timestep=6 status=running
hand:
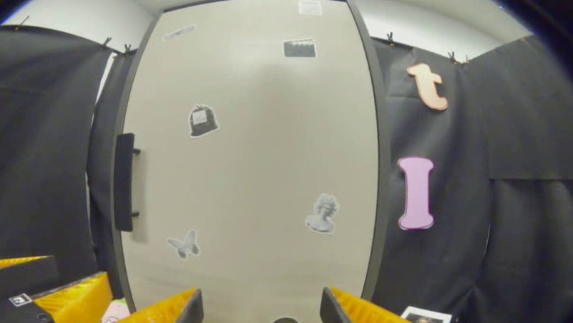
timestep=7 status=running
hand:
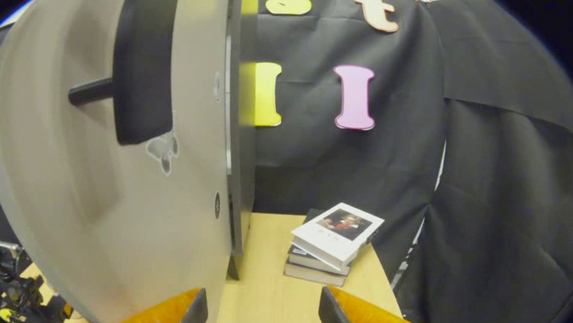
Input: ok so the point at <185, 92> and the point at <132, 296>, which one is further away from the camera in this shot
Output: the point at <185, 92>
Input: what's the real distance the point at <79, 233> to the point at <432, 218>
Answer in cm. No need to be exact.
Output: 106 centimetres
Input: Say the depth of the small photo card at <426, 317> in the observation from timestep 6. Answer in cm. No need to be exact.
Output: 64 centimetres
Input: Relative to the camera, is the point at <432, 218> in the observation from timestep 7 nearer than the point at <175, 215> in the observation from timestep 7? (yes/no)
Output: no
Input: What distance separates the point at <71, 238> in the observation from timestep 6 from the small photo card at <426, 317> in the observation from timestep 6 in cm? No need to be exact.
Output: 159 centimetres
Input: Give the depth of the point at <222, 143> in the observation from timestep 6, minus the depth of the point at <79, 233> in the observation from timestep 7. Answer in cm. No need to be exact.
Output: 23 centimetres
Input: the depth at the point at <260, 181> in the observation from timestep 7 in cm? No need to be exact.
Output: 82 centimetres
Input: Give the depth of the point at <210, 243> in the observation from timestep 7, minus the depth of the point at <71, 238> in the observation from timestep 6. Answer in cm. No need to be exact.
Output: -30 centimetres
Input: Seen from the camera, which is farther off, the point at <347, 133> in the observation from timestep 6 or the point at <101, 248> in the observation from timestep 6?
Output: the point at <101, 248> in the observation from timestep 6
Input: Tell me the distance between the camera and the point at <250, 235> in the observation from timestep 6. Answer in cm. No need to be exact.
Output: 26 centimetres
